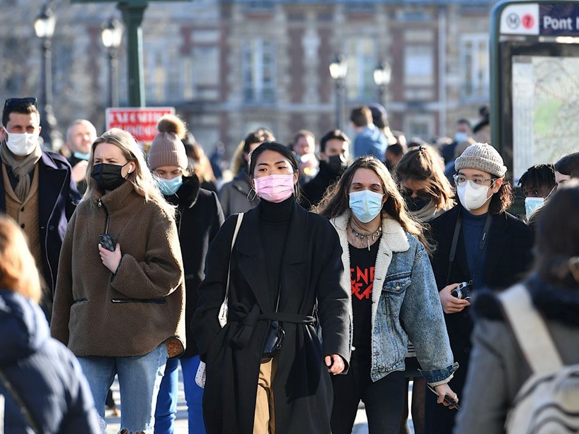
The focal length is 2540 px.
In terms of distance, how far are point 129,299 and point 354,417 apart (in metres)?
1.25

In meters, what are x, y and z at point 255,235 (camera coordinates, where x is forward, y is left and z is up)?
(11.48, 0.15, -0.09)

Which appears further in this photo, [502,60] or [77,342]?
[502,60]

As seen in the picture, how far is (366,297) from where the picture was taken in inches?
488

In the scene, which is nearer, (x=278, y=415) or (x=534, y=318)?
(x=534, y=318)

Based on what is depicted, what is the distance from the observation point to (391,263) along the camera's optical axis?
1247cm

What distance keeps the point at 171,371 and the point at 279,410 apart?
10.6 ft

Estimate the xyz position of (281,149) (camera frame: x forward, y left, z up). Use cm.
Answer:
(1189, 4, 32)

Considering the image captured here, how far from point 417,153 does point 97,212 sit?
321cm

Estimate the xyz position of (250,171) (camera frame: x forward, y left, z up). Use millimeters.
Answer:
(11971, 184, 215)

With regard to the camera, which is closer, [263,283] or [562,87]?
[263,283]

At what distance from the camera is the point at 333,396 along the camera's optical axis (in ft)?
38.8

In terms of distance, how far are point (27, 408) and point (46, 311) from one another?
6845 millimetres

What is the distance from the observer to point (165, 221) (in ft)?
41.8

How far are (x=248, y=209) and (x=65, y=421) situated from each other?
1194 centimetres

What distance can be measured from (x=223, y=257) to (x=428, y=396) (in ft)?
6.45

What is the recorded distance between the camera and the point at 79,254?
12573mm

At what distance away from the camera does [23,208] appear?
566 inches

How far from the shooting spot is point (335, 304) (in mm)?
11350

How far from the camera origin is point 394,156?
20664mm

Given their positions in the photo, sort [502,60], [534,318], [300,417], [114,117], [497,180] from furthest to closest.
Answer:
[114,117]
[502,60]
[497,180]
[300,417]
[534,318]

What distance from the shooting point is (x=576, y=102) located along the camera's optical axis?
20.6 metres

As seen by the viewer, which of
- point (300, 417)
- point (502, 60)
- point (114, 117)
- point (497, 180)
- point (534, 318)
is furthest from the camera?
point (114, 117)
